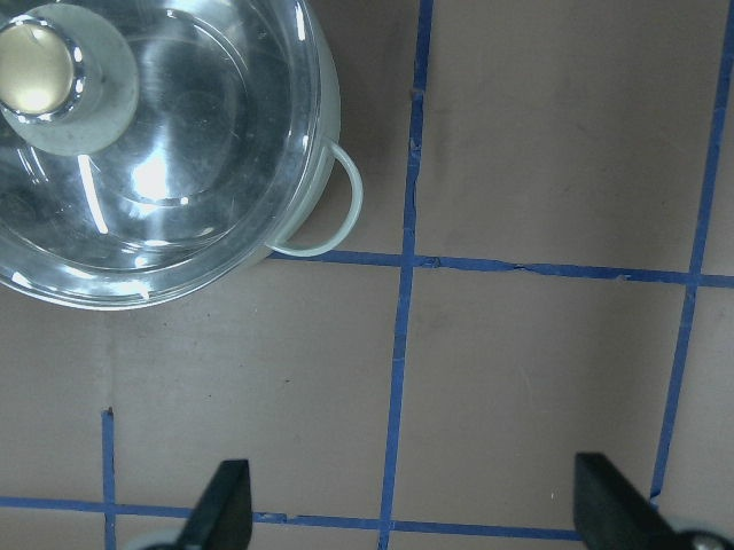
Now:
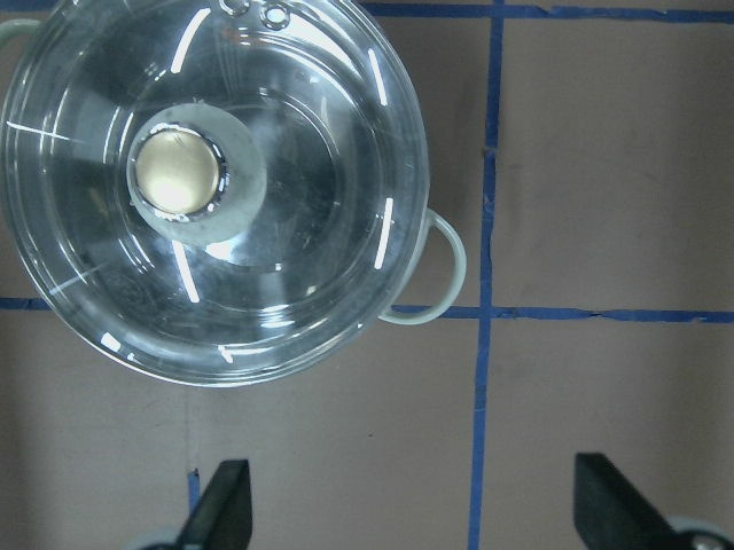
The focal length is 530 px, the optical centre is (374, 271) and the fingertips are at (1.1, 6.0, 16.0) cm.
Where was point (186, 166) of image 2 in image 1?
[39, 63]
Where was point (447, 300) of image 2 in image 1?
[343, 234]
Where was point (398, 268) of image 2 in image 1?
[289, 196]
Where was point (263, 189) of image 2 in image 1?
[134, 98]
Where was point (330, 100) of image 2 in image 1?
[238, 22]
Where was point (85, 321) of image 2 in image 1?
out of view
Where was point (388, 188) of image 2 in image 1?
[283, 111]
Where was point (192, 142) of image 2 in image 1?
[47, 39]
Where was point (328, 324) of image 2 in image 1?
[218, 251]
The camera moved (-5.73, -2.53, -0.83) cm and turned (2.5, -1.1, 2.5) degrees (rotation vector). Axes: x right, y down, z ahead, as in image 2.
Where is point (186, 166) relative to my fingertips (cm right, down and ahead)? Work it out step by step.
Same point in image 1: (39, 63)
Lens distortion: small
With the camera's turn undone = (39, 63) rotated by (-2.5, 1.1, -2.5) degrees = (50, 106)
Shift in x = 50 - 186 = -136 px
Pixels from centre = 50 - 374 = -324 px
Depth = (focal length × move right - pixels from centre × move ahead) / shift = (530 × (-5.73) - (-324) × (-0.83)) / (-136) = (-3036.9 - 268.92) / (-136) = -3305.82 / (-136) = 24.3 cm
Right of the camera = (x - centre x) × depth / focal length = (186 - 374) × 24.3 / 530 = -8.6 cm
Down from the camera = (y - centre y) × depth / focal length = (166 - 271) × 24.3 / 530 = -4.8 cm
From the fingertips = (right, down, depth) - fingertips = (-8.6, -4.8, 24.3) - (1.1, 6.0, 16.0) = (-9.7, -10.8, 8.3) cm
If I closed now, would that point be between the fingertips? no
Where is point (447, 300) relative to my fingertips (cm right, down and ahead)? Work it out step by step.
Same point in image 1: (343, 234)
Lens distortion: small
With the camera's turn undone = (343, 234) rotated by (-2.5, 1.1, -2.5) degrees = (352, 258)
Shift in x = 352 - 447 = -95 px
Pixels from centre = 352 - 374 = -22 px
Depth = (focal length × move right - pixels from centre × move ahead) / shift = (530 × (-5.73) - (-22) × (-0.83)) / (-95) = (-3036.9 - 18.26) / (-95) = -3055.16 / (-95) = 32.2 cm
Right of the camera = (x - centre x) × depth / focal length = (447 - 374) × 32.2 / 530 = 4.4 cm
Down from the camera = (y - centre y) × depth / focal length = (300 - 271) × 32.2 / 530 = 1.8 cm
From the fingertips = (right, down, depth) - fingertips = (4.4, 1.8, 32.2) - (1.1, 6.0, 16.0) = (3.3, -4.2, 16.2) cm
If I closed now, would that point be between the fingertips? no
